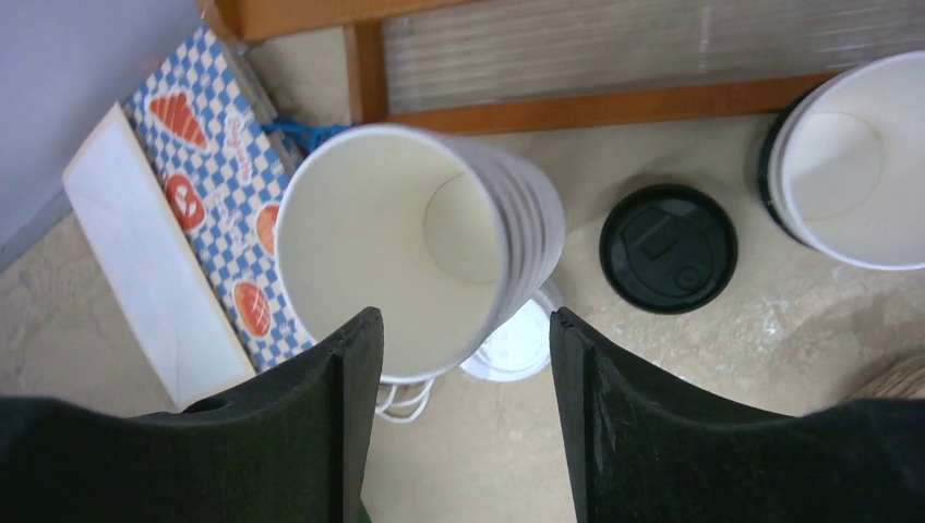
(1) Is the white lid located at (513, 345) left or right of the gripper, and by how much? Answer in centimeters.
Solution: 3.2 cm to the right
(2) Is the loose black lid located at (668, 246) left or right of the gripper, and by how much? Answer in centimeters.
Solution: 13.1 cm to the right
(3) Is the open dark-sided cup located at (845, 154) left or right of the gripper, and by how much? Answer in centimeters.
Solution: 21.5 cm to the right
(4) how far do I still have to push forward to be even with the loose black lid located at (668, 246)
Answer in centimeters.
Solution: 12.3 cm
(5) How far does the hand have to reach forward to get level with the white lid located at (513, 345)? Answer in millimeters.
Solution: 91 mm
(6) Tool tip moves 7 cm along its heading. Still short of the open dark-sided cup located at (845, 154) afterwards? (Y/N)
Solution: Y
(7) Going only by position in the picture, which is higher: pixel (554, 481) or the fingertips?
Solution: the fingertips
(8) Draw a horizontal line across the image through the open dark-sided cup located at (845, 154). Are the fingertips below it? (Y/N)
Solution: Y
